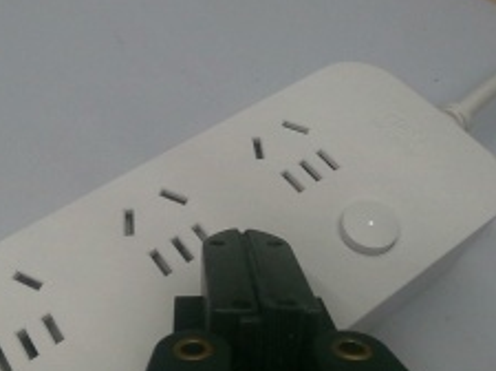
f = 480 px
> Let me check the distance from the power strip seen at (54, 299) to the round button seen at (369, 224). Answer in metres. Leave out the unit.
0.08
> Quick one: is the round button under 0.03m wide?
yes
